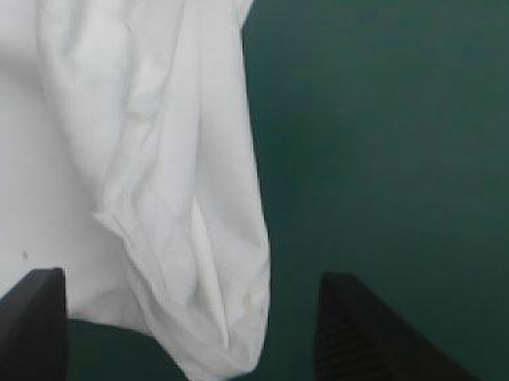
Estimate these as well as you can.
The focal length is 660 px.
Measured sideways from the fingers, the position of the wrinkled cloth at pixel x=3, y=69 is 3 inches to the left.
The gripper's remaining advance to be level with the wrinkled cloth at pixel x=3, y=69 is 5 inches.
